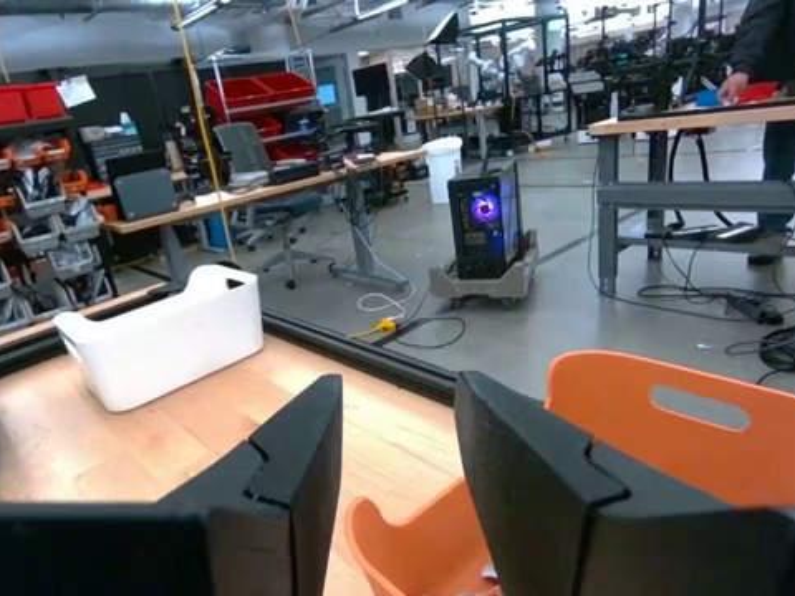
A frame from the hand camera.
Prompt: Does the orange bin @ (782, 462) sit on the left-hand side of the gripper in this picture? (Y/N)
Response: N

Prompt: Vertical offset of the orange bin @ (782, 462) w.r.t. gripper axis, end-effector frame.
Response: 10.4 centimetres down

Prompt: Along the approach vector, what's the offset from the TCP to the orange bin @ (782, 462)?
Response: ~11.4 centimetres

